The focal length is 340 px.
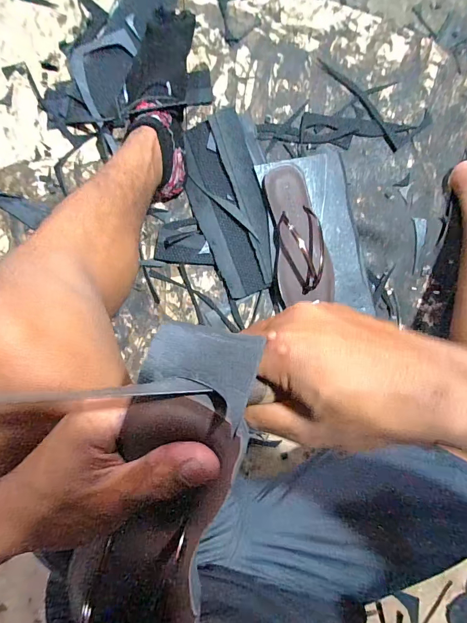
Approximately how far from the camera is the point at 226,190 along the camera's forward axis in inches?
21.39

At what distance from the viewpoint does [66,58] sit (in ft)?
1.75

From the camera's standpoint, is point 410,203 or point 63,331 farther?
point 410,203

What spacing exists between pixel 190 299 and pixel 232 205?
163 mm

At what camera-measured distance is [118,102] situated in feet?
1.73

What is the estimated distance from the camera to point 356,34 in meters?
0.56

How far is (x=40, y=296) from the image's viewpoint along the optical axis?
230mm

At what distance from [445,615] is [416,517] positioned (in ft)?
1.22

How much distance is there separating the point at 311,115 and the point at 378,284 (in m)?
0.29

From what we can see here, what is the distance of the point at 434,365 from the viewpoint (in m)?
0.17

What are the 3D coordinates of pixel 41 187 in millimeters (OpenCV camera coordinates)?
(-301, -194, 537)

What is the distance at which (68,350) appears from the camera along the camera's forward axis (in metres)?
0.22

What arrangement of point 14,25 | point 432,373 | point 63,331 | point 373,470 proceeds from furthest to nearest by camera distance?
point 14,25 > point 373,470 > point 63,331 > point 432,373

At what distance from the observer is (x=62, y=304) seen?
0.778ft

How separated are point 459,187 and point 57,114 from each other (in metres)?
0.64

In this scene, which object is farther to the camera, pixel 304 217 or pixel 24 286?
pixel 304 217

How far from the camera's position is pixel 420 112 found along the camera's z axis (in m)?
0.56

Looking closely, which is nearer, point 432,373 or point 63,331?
point 432,373

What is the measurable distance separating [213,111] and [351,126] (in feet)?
0.74

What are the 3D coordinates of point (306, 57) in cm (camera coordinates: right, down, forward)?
(11.7, -40.9, 55.7)

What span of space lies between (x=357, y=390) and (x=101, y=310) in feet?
0.66

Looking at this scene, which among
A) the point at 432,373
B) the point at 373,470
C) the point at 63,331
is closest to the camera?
the point at 432,373

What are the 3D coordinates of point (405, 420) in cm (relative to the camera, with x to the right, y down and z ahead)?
(8.0, 5.1, 16.0)
